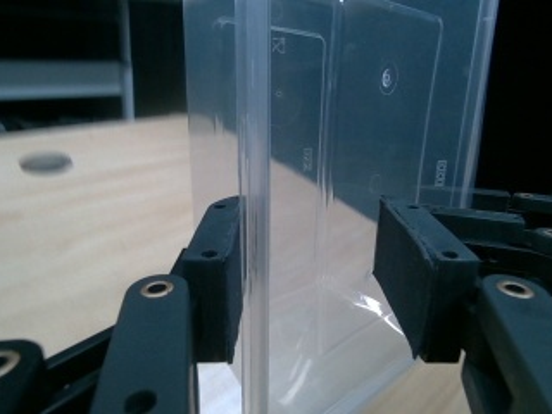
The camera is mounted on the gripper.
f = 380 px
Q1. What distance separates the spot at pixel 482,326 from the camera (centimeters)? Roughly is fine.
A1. 7

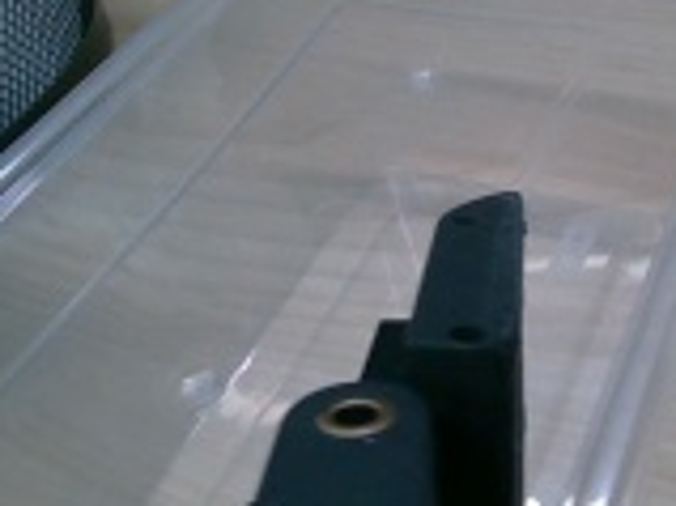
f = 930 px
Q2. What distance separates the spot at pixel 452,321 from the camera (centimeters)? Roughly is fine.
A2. 8

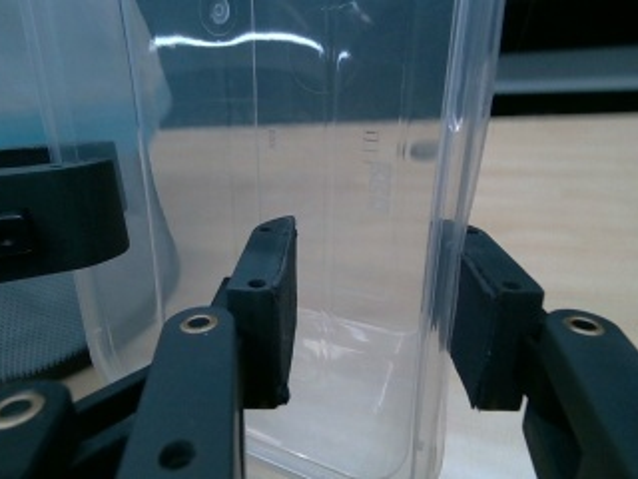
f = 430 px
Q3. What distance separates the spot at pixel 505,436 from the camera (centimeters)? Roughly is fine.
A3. 20

